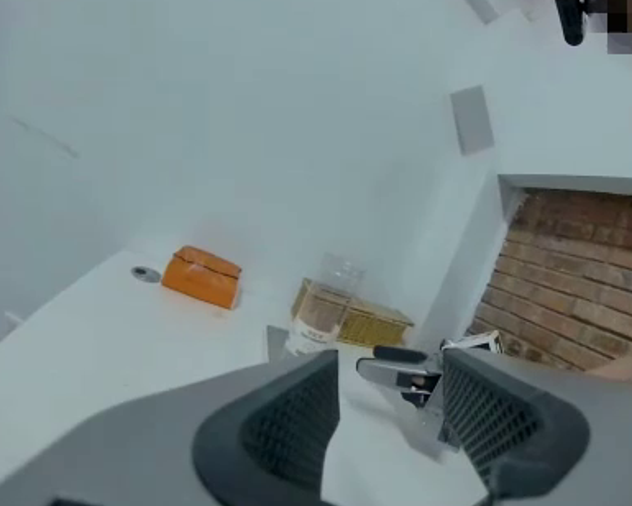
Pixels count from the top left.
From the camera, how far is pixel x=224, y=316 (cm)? 52.2 cm
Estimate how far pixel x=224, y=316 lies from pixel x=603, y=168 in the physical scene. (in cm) 96.1 cm
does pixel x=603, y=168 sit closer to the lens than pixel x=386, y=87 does yes
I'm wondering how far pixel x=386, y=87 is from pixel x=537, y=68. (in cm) 66.4 cm
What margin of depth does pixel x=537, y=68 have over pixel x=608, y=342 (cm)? 23.5 cm
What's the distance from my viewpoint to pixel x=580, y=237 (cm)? 44.3 cm
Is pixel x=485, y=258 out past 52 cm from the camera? yes
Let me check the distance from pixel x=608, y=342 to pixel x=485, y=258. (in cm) 45.3 cm
